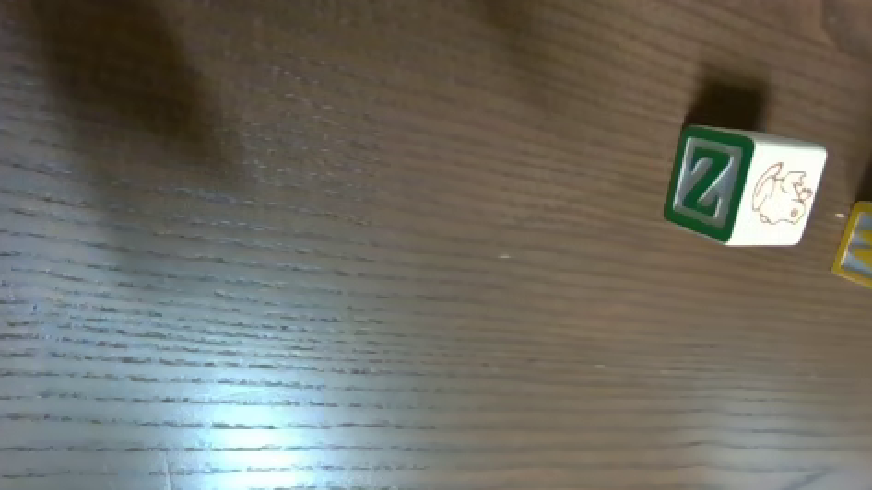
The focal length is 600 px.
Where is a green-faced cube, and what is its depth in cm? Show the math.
Location: (745, 181)
Endpoints: (673, 175), (812, 201)
Size in the image = √((812 − 673)² + (201 − 175)²) = 141 px
Real size ≈ 4.1 cm
Depth = focal length × real size / size in the image = 600 × 4.1 / 141 = 17.4 cm
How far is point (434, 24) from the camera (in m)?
0.14
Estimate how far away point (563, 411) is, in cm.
21.0
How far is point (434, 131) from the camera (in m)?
0.15
